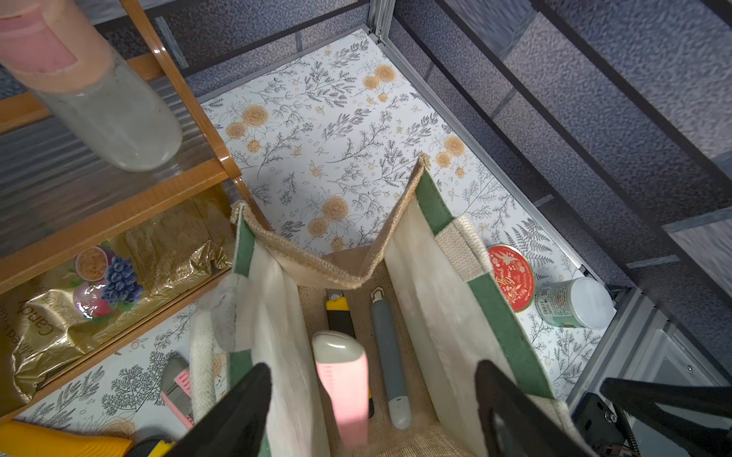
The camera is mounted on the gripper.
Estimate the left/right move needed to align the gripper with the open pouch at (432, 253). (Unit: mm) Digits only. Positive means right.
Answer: 52
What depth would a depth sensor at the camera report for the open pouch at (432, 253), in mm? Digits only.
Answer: 217
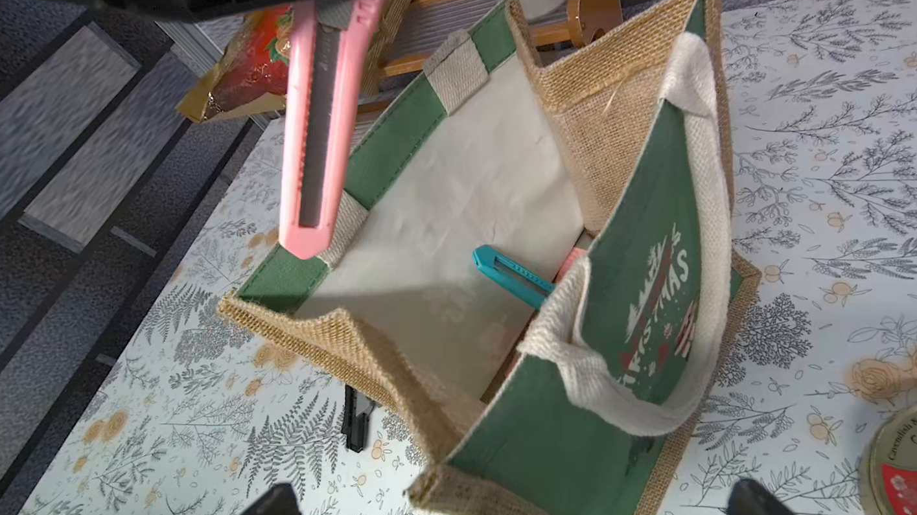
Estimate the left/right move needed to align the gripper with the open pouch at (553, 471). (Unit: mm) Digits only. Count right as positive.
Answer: 18
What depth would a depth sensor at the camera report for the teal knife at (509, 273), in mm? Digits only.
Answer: 338
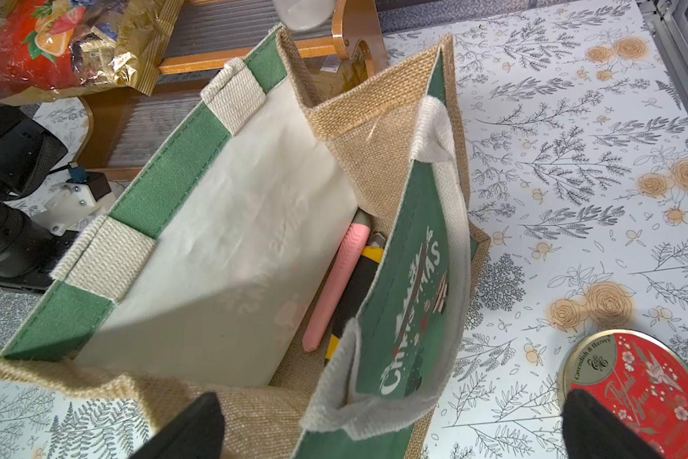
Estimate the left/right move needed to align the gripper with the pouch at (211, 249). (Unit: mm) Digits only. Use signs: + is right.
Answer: -134
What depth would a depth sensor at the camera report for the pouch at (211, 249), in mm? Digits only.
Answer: 258
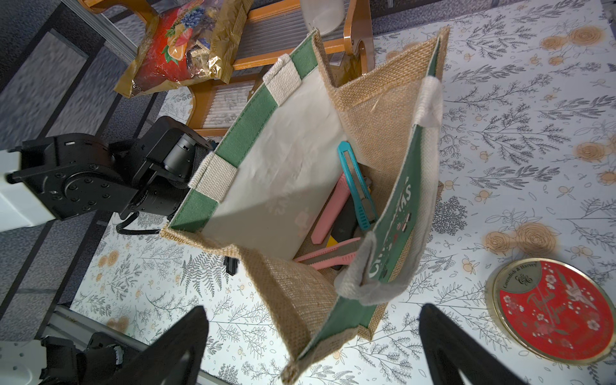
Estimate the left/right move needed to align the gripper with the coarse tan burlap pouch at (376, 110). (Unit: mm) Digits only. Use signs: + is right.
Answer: 67
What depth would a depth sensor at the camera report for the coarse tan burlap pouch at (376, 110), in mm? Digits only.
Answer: 227
